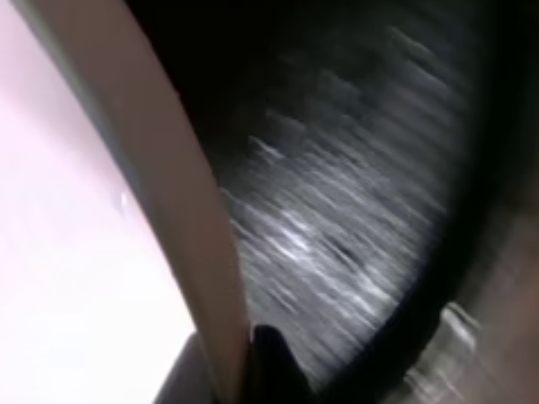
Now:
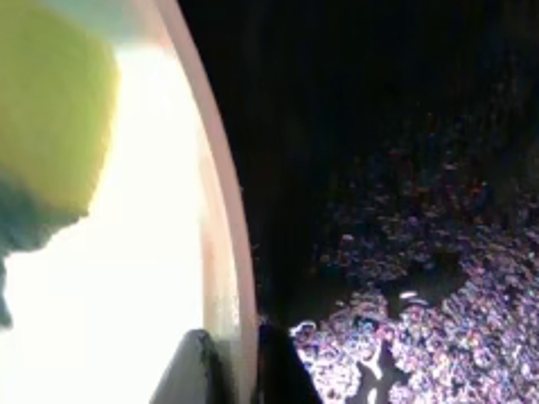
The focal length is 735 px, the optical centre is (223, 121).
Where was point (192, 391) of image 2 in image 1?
on the gripper
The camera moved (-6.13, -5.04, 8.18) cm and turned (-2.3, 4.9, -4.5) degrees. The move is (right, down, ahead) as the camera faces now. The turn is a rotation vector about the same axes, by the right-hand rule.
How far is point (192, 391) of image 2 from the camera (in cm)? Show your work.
Match in image 1: it moves with the camera, so can't triangulate
Depth by eye: about 7.4 cm
